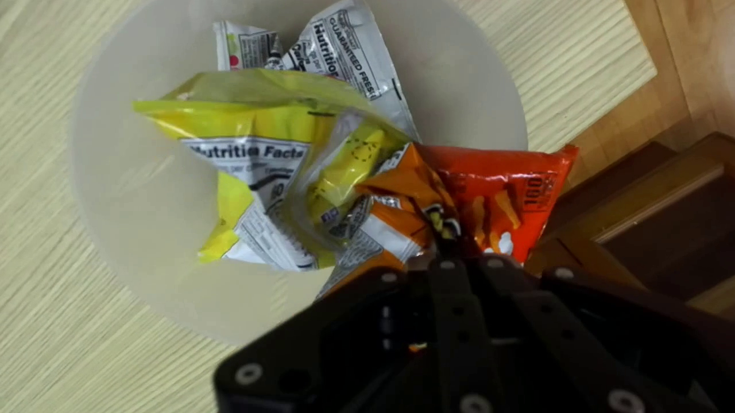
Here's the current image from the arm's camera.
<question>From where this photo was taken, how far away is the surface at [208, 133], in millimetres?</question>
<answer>143 mm from the camera.</answer>
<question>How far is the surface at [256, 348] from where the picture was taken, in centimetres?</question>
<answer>9.2 cm.</answer>
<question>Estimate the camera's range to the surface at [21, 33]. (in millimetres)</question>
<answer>Its depth is about 219 mm.</answer>
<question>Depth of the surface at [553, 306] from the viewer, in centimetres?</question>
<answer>About 9.7 cm.</answer>
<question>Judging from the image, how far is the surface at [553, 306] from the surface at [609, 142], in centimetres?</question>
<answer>120.7 cm or so.</answer>
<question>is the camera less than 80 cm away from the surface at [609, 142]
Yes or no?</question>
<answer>no</answer>
